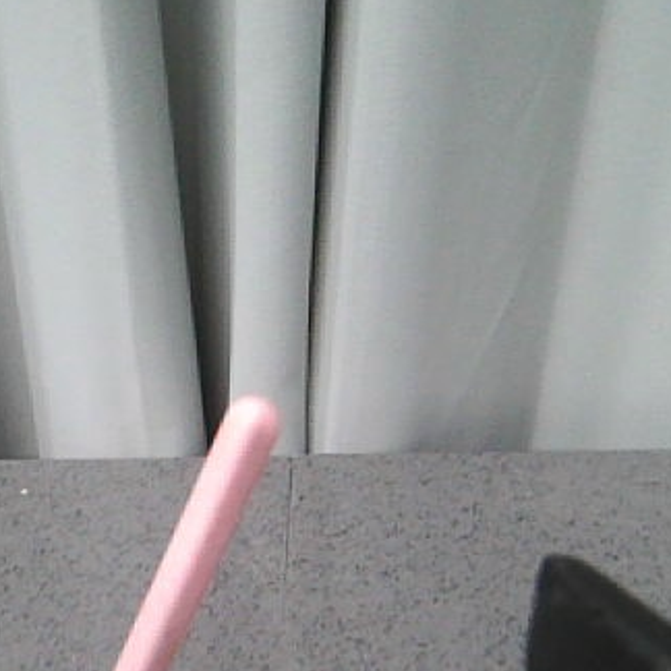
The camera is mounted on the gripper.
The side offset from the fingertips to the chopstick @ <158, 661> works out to 12 millimeters to the left.
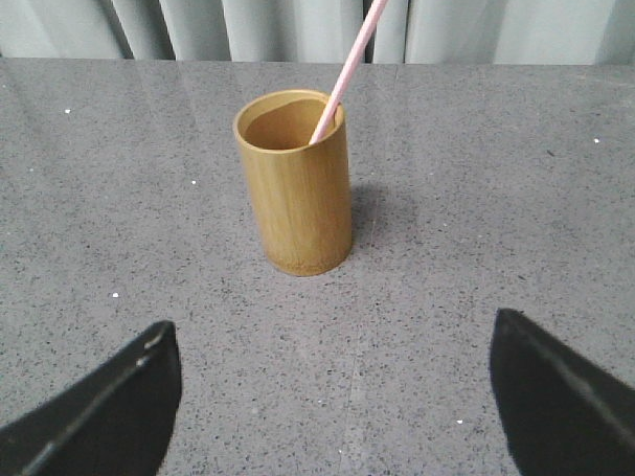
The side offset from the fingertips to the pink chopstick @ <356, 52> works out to 12 millimeters to the right.
